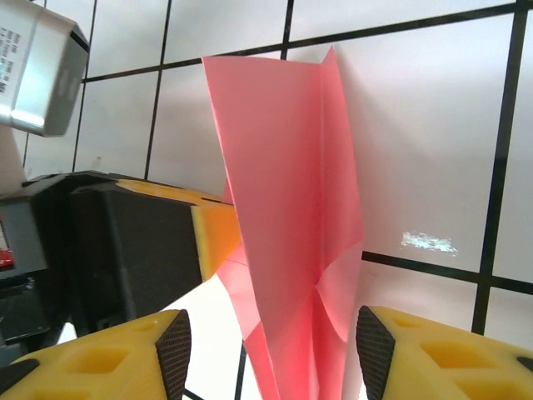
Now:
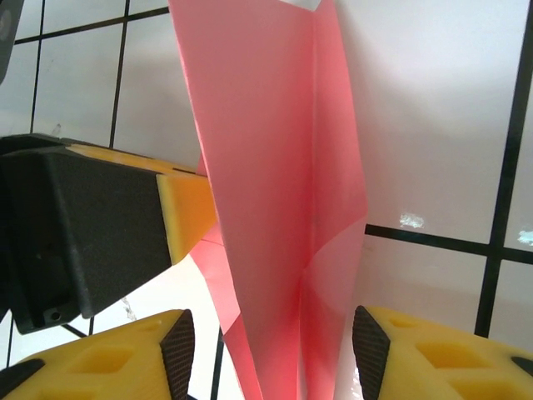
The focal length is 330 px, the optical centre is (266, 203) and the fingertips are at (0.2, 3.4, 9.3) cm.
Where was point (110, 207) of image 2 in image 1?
[153, 237]
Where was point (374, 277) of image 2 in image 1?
[378, 300]
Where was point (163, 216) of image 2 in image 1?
[196, 240]
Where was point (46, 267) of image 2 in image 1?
[100, 284]
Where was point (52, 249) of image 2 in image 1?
[105, 269]
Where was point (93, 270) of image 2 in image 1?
[138, 286]
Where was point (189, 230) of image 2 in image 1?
[217, 252]
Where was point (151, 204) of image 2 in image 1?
[186, 231]
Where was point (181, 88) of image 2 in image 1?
[209, 127]
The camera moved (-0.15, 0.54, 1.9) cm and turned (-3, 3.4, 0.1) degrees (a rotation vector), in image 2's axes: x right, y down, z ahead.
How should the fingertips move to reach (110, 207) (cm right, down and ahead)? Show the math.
In image 1: (153, 237)
Lens distortion: small
Without the rotation = (153, 237) rotated by (3, -3.4, -0.1) degrees = (131, 220)
Shift in x = 131 - 110 = 21 px
Pixels from centre = 131 - 266 = -135 px
Depth = (focal length * move right - pixels from centre * move ahead) / shift = (330 * (-0.15) - (-135) * 1.9) / 21 = (-49.5 - (-256.5)) / 21 = 207 / 21 = 9.9 cm
Right of the camera = (x - centre x) * depth / focal length = (110 - 266) * 9.9 / 330 = -4.7 cm
Down from the camera = (y - centre y) * depth / focal length = (207 - 203) * 9.9 / 330 = 0.1 cm
From the fingertips = (right, down, depth) - fingertips = (-4.7, 0.1, 9.9) - (0.2, 3.4, 9.3) = (-4.9, -3.3, 0.6) cm
Between the fingers? no
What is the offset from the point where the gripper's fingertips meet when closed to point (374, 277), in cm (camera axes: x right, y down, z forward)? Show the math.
In image 1: (378, 300)
Lens distortion: small
Without the rotation = (378, 300) rotated by (3, -3.4, -0.1) degrees = (355, 280)
Shift in x = 355 - 374 = -19 px
Pixels from centre = 355 - 266 = 89 px
Depth = (focal length * move right - pixels from centre * move ahead) / shift = (330 * (-0.15) - 89 * 1.9) / (-19) = (-49.5 - 169.1) / (-19) = -218.6 / (-19) = 11.5 cm
Right of the camera = (x - centre x) * depth / focal length = (374 - 266) * 11.5 / 330 = 3.8 cm
Down from the camera = (y - centre y) * depth / focal length = (277 - 203) * 11.5 / 330 = 2.6 cm
From the fingertips = (right, down, depth) - fingertips = (3.8, 2.6, 11.5) - (0.2, 3.4, 9.3) = (3.6, -0.8, 2.2) cm
Between the fingers? no
